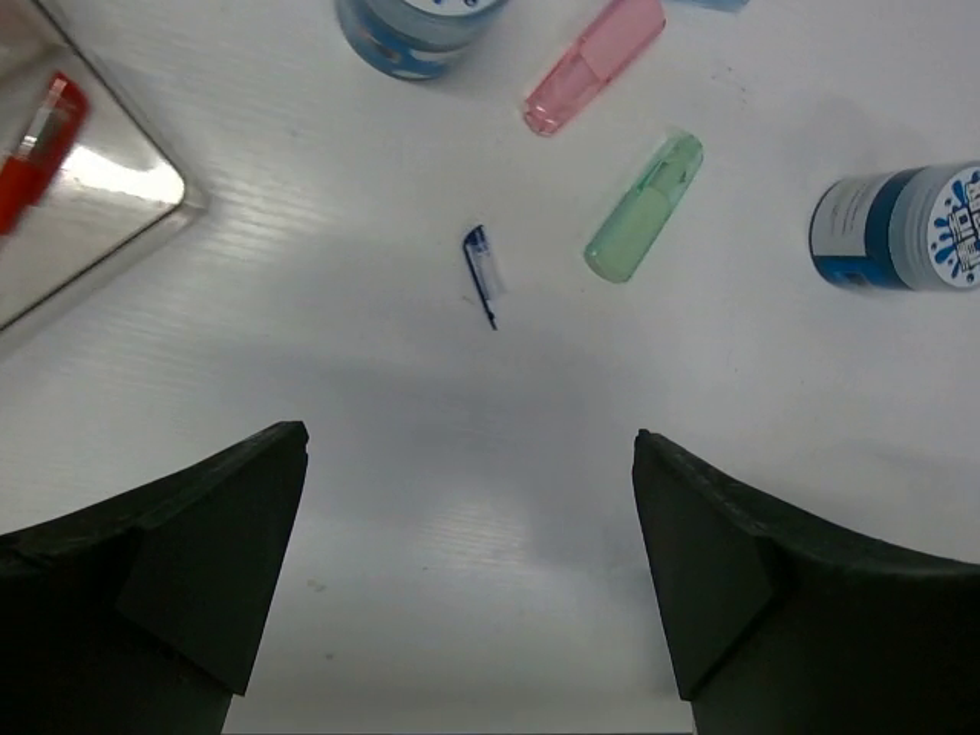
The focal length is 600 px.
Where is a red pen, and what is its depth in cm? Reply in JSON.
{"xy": [43, 138], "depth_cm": 22.8}
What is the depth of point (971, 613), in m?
0.046
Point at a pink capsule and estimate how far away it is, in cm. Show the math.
Position in the image: (594, 65)
Endpoints: (573, 44), (612, 80)
Size in the image = √((612 − 573)² + (80 − 44)²) = 53 px
Actual size ≈ 2.5 cm
Depth = focal length × actual size ÷ size in the image = 600 × 2.5 ÷ 53 = 28.3 cm
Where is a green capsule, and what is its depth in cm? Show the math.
Position in the image: (643, 207)
Endpoints: (599, 276), (692, 136)
Size in the image = √((692 − 599)² + (276 − 136)²) = 168 px
Actual size ≈ 8.7 cm
Depth = focal length × actual size ÷ size in the image = 600 × 8.7 ÷ 168 = 31.1 cm
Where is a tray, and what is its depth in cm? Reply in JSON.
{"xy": [107, 207], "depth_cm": 24.0}
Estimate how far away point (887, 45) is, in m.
0.341
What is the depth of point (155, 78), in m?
0.239
